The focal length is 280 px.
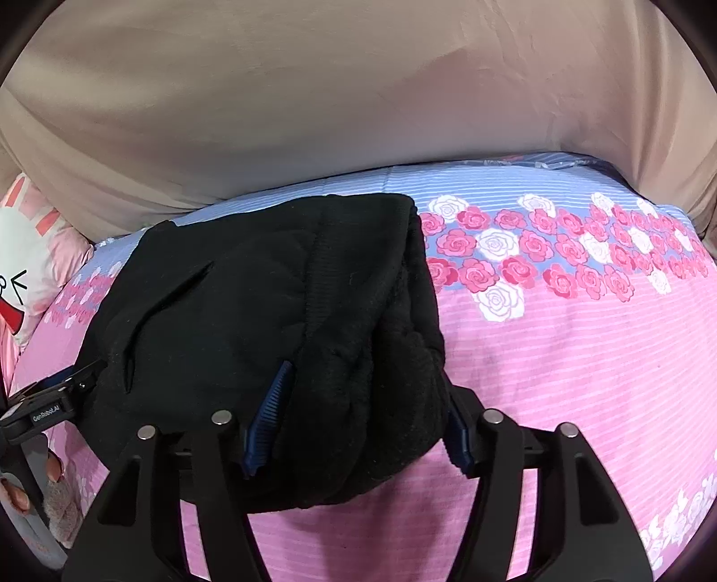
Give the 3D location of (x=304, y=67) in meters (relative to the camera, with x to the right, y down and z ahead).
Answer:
(-0.041, -0.175, 0.160)

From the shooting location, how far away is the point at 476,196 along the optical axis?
0.247 m

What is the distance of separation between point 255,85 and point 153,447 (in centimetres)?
24.8

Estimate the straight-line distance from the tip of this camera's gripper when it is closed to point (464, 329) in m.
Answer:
0.079

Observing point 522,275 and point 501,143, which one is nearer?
point 522,275

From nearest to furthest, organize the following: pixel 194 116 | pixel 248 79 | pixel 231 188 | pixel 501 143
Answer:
1. pixel 248 79
2. pixel 194 116
3. pixel 501 143
4. pixel 231 188

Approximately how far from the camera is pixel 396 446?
0.082m

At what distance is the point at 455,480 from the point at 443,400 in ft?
0.214

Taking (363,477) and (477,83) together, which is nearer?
(363,477)

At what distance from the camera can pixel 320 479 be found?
0.077 meters

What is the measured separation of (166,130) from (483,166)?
35.6 centimetres

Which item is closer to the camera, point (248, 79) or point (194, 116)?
point (248, 79)

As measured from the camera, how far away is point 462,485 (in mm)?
107

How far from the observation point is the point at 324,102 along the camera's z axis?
19.5 cm

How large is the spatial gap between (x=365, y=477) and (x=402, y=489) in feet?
0.151

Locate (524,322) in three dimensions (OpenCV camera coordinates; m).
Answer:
(0.112, 0.020, 0.160)

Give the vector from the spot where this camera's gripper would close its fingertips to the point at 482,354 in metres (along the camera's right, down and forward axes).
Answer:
(0.075, 0.002, 0.025)

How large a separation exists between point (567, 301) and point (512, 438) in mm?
152

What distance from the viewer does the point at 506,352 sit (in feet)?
0.494

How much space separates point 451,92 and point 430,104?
23mm

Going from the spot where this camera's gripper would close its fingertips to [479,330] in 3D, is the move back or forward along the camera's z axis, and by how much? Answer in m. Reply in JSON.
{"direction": "forward", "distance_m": 0.036}

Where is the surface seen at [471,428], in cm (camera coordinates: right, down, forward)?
(3.5, 4.2, 7.2)

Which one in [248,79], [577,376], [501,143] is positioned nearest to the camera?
[577,376]

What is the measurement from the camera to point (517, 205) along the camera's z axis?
0.753 ft

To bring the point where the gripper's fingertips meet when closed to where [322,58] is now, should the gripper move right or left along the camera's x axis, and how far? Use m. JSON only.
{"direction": "left", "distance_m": 0.028}

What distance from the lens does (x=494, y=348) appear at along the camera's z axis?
15.4 cm

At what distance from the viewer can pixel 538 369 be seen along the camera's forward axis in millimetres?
138
